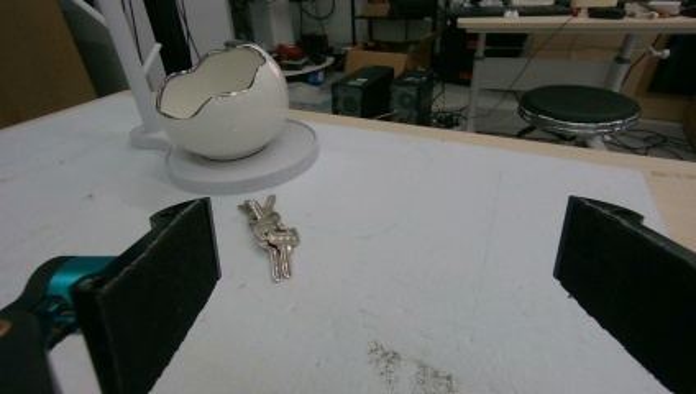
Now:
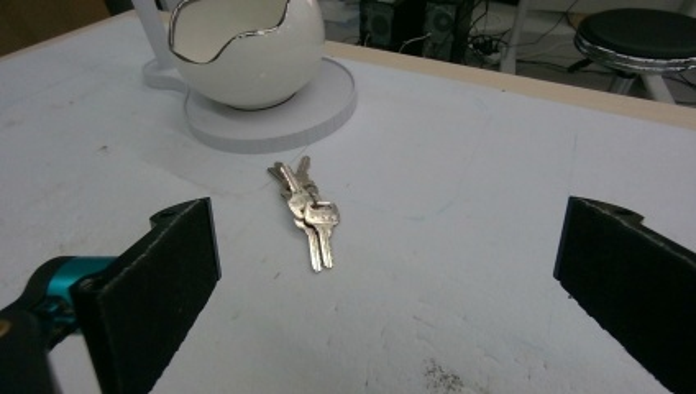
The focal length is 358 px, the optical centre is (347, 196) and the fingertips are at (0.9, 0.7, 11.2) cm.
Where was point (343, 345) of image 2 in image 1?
[299, 336]
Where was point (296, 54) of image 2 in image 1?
[263, 112]
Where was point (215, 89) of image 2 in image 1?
[194, 142]
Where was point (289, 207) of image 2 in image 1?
[255, 232]
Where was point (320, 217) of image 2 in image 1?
[282, 238]
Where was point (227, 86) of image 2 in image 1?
[204, 138]
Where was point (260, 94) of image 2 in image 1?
[233, 145]
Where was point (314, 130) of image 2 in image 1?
[280, 174]
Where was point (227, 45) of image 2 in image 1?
[205, 103]
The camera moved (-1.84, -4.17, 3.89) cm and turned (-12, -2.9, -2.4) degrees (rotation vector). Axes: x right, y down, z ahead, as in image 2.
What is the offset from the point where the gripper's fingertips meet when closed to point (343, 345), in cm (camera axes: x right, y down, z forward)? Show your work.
Same point in image 1: (299, 336)
Lens distortion: small
Corrected for the turn = (299, 336) rotated by (12, 2.9, 2.4) degrees = (316, 253)
Parallax in y = 253 − 345 = -92 px
Pixels from centre = 253 − 196 = 57 px
Depth = (focal length × move down − pixels from centre × move ahead) ÷ parallax = (358 × (-4.17) − 57 × 3.89) ÷ (-92) = (-1492.86 − 221.73) ÷ (-92) = -1714.59 ÷ (-92) = 18.6 cm
Right of the camera = (x − centre x) × depth ÷ focal length = (343 − 347) × 18.6 ÷ 358 = -0.2 cm
Down from the camera = (y − centre y) × depth ÷ focal length = (345 − 196) × 18.6 ÷ 358 = 7.7 cm
From the fingertips = (right, down, depth) − fingertips = (-0.2, 7.7, 18.6) − (0.9, 0.7, 11.2) = (-1.1, 7.0, 7.4) cm
If I closed now, would that point be between the fingertips? no
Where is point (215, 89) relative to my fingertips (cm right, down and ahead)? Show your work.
Same point in image 1: (194, 142)
Lens distortion: small
Corrected for the turn = (194, 142) rotated by (12, 2.9, 2.4) degrees = (211, 57)
Parallax in y = 57 − 89 = -32 px
Pixels from centre = 57 − 196 = -139 px
Depth = (focal length × move down − pixels from centre × move ahead) ÷ parallax = (358 × (-4.17) − (-139) × 3.89) ÷ (-32) = (-1492.86 − (-540.71)) ÷ (-32) = -952.15 ÷ (-32) = 29.8 cm
Right of the camera = (x − centre x) × depth ÷ focal length = (215 − 347) × 29.8 ÷ 358 = -11.0 cm
Down from the camera = (y − centre y) × depth ÷ focal length = (89 − 196) × 29.8 ÷ 358 = -8.9 cm
From the fingertips = (right, down, depth) − fingertips = (-11.0, -8.9, 29.8) − (0.9, 0.7, 11.2) = (-11.9, -9.6, 18.6) cm
If I closed now, would that point be between the fingertips? no
